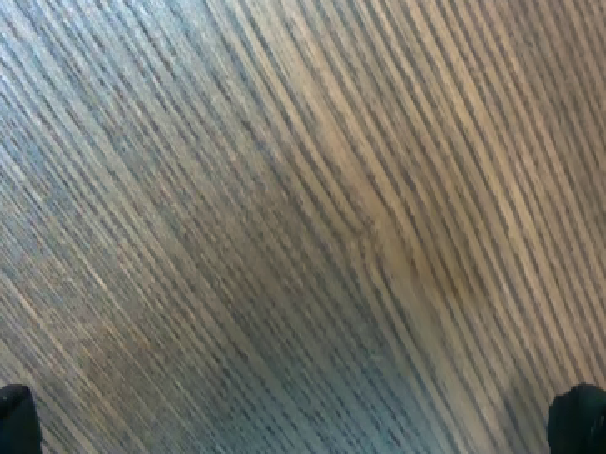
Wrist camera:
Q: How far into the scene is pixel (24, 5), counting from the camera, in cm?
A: 9.4cm
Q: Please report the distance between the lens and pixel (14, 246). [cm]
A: 10.3cm
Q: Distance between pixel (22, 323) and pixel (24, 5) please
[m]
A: 0.059m
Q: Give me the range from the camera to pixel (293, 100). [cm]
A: 10.2cm
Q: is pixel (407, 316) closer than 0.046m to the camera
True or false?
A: false
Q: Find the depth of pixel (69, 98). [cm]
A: 9.8cm
